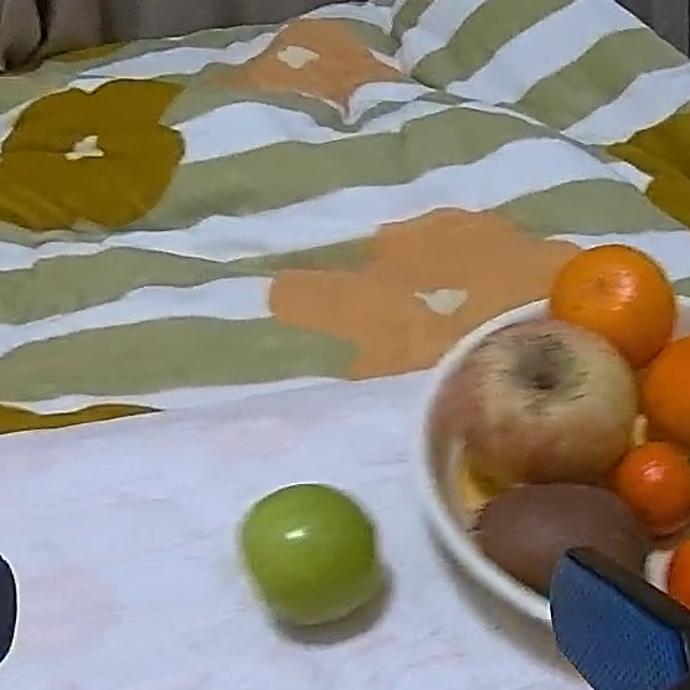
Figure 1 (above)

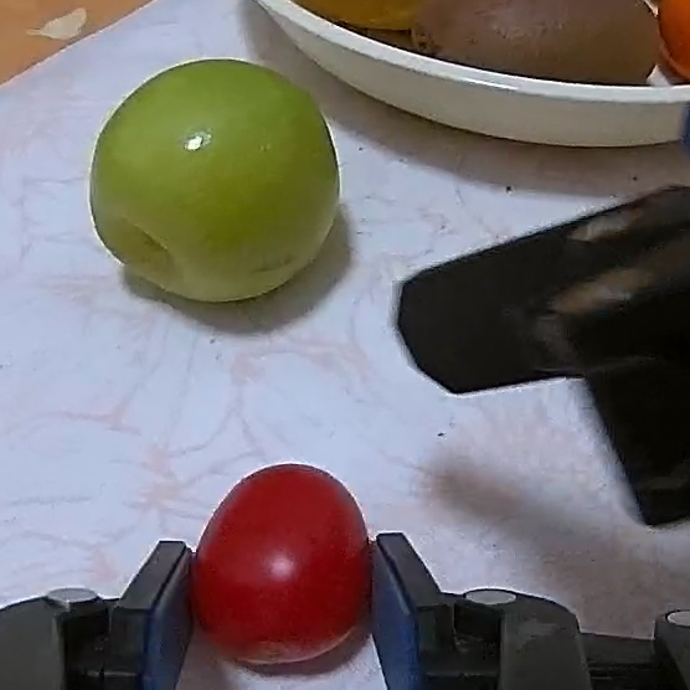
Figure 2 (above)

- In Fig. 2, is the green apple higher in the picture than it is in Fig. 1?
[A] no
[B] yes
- B
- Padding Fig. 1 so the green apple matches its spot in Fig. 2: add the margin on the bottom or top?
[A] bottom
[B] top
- A
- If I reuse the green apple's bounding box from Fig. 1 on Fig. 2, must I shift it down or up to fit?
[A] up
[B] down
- A
